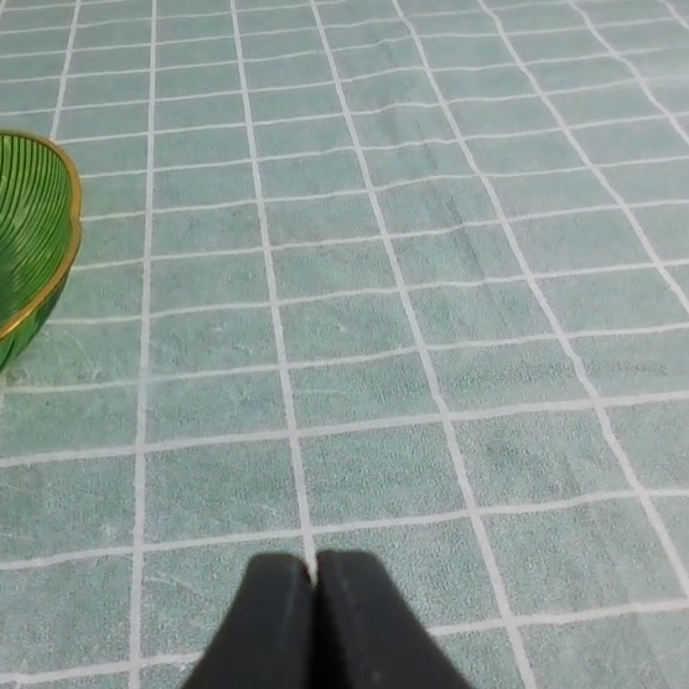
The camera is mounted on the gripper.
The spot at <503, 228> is 0.0 centimeters above the table.
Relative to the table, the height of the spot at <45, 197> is 2.5 centimeters.
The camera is 23.1 centimeters above the table.
